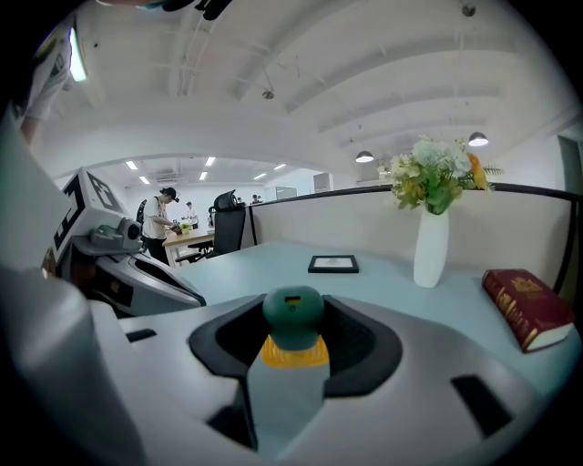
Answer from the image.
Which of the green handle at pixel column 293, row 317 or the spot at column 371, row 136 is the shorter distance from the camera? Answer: Should be the green handle at pixel column 293, row 317.
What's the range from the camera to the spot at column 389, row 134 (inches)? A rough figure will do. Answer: Looks like 136 inches.
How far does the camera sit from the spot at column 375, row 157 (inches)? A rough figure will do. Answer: It's about 196 inches away.
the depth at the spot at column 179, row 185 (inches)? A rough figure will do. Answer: About 171 inches.
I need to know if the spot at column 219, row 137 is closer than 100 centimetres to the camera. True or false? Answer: false
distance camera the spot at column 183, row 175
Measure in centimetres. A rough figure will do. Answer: It's 443 centimetres away.
